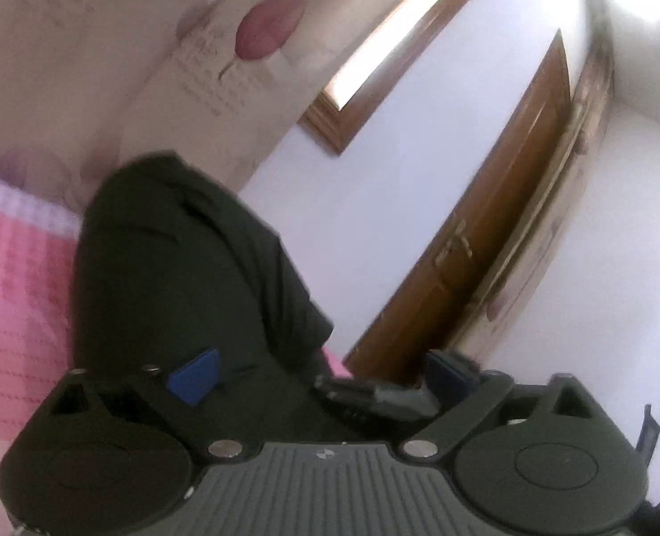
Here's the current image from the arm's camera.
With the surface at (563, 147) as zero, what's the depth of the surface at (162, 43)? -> -96.2 cm.
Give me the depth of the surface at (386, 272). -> 91.3 cm.
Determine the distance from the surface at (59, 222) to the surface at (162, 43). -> 27.2 cm.
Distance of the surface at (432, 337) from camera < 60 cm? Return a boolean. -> False
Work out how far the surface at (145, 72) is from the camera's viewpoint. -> 32.6 cm.
